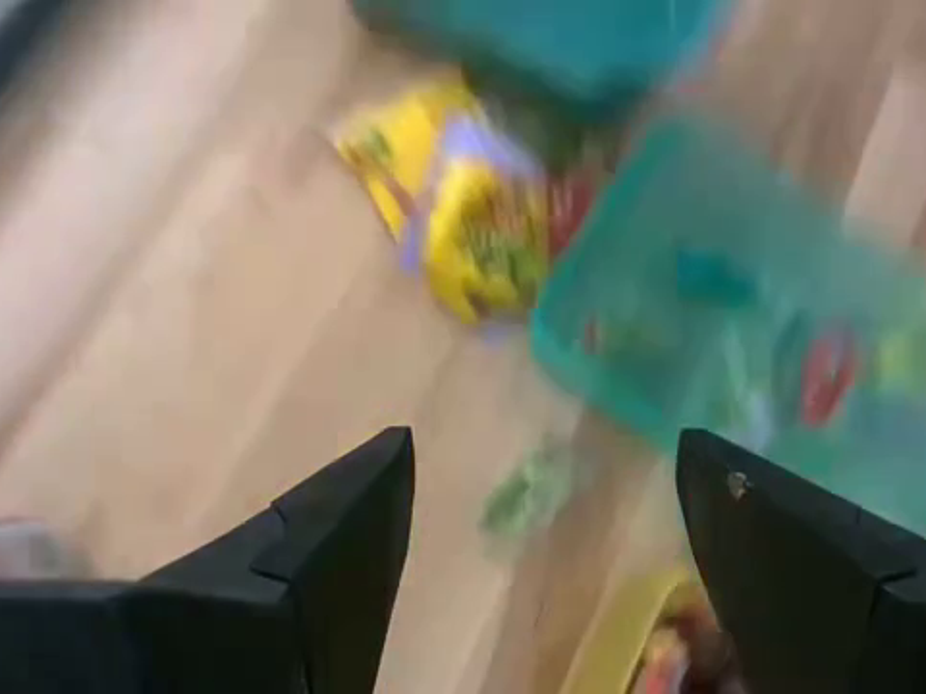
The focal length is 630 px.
The teal tray near (737,324) lies ahead of the gripper tips, along the gripper axis, by 21.2 centimeters.
In the camera picture, the jaws need to travel toward the yellow packet near (386,137) by going up.
Measured along the approach axis, the fingertips are short of the yellow packet near (386,137) by 22.1 centimeters.
